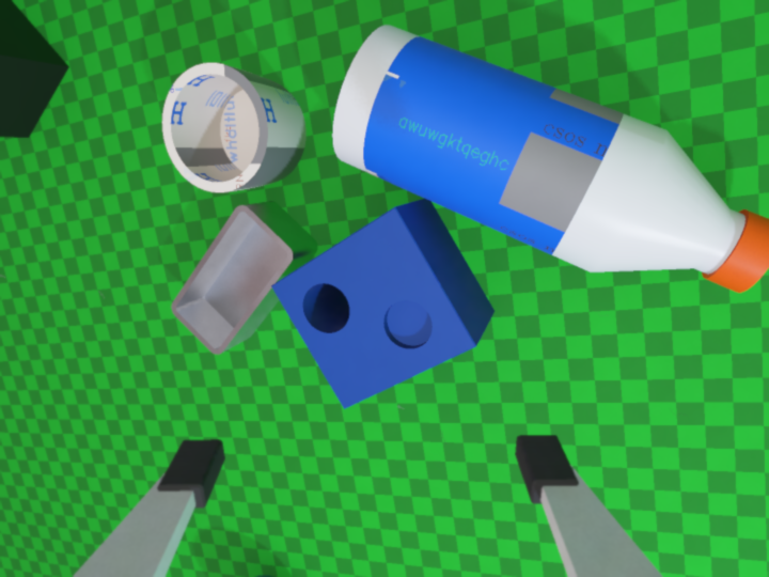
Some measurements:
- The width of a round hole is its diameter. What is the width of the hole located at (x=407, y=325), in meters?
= 0.022
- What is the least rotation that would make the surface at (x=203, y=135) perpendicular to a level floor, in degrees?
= 3
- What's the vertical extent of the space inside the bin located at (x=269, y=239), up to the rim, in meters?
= 0.027
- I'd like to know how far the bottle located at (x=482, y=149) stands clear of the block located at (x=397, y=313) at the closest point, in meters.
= 0.004
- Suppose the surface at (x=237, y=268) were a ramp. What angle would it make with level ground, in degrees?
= 0
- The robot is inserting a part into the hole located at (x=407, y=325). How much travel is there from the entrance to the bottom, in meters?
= 0.005
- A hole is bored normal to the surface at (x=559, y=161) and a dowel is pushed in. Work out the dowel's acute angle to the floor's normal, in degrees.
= 10
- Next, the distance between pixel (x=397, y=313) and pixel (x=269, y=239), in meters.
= 0.108
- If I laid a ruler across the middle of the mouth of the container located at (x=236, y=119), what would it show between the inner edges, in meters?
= 0.051
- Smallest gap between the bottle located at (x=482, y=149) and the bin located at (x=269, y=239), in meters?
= 0.055
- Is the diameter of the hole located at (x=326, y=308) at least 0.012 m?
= Yes
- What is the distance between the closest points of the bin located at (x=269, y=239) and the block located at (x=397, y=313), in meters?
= 0.007
